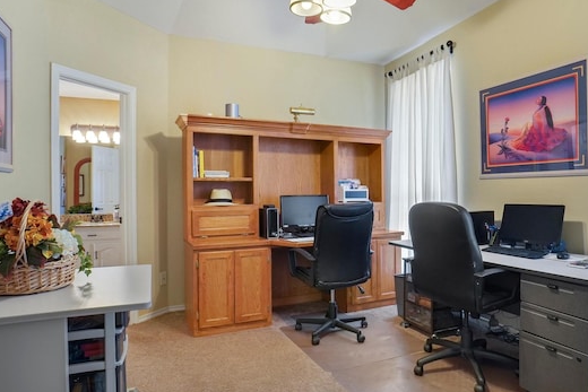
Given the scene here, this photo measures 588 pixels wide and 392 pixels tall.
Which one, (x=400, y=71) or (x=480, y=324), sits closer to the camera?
(x=480, y=324)

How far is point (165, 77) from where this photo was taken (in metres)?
3.80

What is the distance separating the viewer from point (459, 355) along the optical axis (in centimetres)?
242

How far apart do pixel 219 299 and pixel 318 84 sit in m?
2.65

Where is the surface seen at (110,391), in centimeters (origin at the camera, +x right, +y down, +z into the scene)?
(-85, 91, 179)

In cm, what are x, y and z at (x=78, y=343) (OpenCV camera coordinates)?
(-99, 68, 179)

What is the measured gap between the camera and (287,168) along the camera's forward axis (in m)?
4.09

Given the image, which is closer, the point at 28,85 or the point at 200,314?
the point at 28,85

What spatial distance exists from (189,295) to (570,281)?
2.77m

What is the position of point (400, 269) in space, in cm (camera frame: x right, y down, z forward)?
(113, 78, 388)

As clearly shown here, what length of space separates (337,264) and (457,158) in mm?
1591

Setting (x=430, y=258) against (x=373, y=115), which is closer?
(x=430, y=258)

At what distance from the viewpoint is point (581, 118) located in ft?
7.94

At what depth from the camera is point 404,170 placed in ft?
13.7

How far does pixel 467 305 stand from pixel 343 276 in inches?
41.2

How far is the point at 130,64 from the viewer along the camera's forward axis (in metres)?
3.50

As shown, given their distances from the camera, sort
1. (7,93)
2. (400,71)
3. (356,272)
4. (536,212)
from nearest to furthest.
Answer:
(7,93) → (536,212) → (356,272) → (400,71)

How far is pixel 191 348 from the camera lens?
2.91 meters

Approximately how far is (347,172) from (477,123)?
4.97 feet

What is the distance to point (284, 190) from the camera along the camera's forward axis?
4081 millimetres

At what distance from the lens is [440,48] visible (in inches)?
143

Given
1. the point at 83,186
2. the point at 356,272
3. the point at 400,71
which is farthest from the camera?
the point at 83,186

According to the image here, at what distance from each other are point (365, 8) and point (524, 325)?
3.24 metres
